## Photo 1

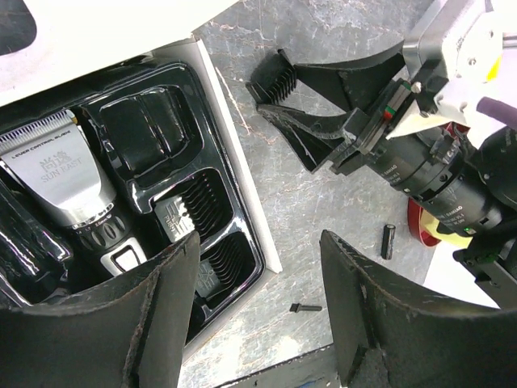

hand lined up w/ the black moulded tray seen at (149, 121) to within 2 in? no
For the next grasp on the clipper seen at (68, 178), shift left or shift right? left
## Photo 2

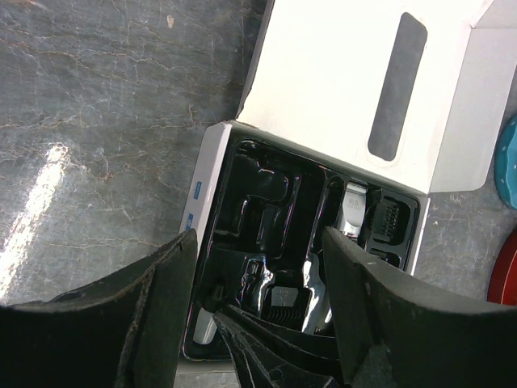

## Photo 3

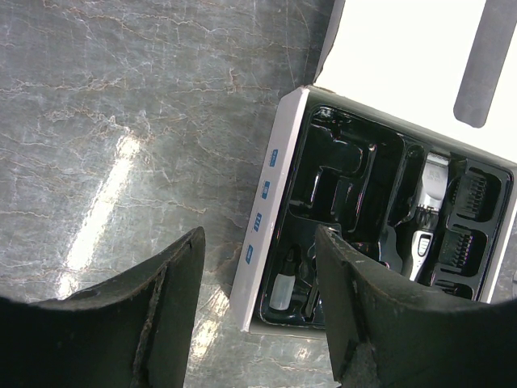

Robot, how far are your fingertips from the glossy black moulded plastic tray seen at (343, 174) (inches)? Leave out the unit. 7.5
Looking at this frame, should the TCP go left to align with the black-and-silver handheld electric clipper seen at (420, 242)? no
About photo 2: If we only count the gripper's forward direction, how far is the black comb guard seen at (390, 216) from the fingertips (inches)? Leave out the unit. 5.2
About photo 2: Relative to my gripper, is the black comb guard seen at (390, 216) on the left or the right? right
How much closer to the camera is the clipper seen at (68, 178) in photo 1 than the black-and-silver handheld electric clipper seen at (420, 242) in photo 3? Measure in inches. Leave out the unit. 5.7
